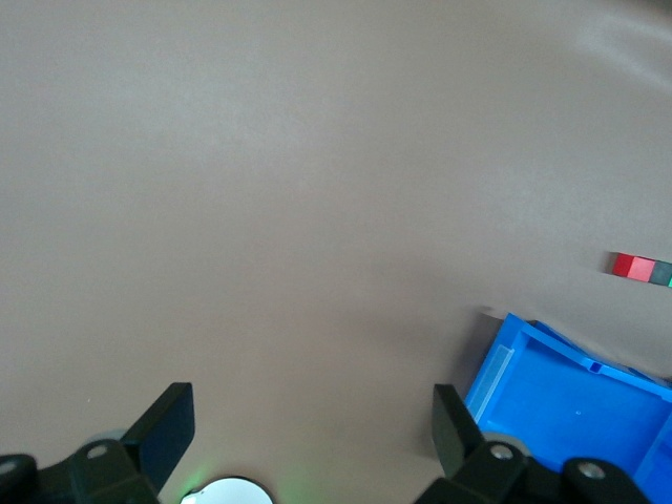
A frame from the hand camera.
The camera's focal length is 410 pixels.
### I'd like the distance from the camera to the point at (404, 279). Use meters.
about 0.660 metres

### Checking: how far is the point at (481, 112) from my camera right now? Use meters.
about 0.615 metres

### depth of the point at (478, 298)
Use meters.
about 0.662 metres

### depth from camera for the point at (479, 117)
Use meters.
about 0.616 metres

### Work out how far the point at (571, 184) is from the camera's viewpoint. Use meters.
about 0.634 metres

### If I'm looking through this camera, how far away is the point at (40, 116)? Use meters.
about 0.618 metres

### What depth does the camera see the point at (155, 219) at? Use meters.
about 0.643 metres

